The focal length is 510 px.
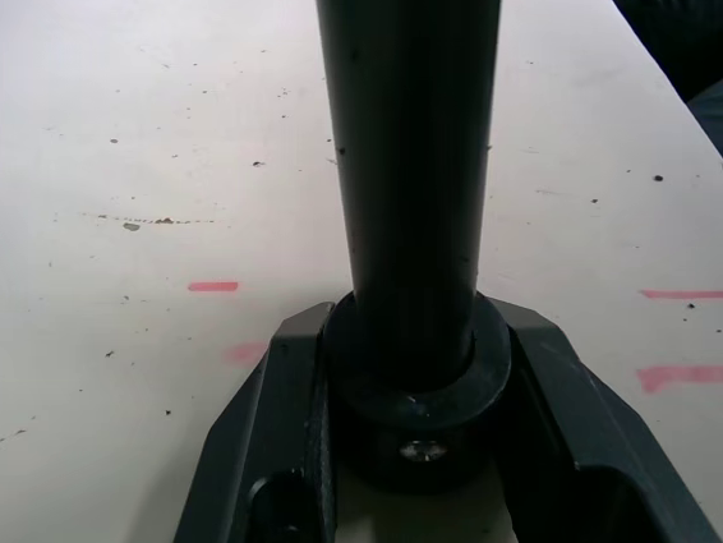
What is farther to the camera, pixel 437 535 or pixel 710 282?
pixel 710 282

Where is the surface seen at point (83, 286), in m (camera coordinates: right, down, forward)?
(-0.062, 0.003, 0.111)

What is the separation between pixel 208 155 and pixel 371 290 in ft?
0.31

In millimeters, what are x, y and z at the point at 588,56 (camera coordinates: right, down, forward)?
(80, -76, 176)

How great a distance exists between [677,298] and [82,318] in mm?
127

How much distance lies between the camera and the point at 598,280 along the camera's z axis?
11.1 centimetres

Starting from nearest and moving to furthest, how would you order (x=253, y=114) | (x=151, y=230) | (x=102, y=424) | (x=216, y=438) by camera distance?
1. (x=216, y=438)
2. (x=102, y=424)
3. (x=151, y=230)
4. (x=253, y=114)

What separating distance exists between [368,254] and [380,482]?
0.128ft

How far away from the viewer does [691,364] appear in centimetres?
9.7

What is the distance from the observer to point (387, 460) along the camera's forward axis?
7.2 cm

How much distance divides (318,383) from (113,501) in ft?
0.15

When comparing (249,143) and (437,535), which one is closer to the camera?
(437,535)

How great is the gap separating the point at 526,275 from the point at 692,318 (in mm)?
34

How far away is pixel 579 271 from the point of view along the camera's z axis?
11.3cm

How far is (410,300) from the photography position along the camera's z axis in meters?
0.06

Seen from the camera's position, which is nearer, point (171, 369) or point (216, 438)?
point (216, 438)

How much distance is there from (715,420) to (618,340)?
21mm

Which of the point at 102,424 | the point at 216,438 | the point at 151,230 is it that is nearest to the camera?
the point at 216,438

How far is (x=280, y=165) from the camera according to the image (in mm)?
137

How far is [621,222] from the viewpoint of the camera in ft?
0.40

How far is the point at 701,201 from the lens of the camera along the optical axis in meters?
0.13

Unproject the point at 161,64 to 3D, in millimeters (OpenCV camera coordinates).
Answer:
(-69, -71, 169)

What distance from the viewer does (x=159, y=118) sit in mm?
151
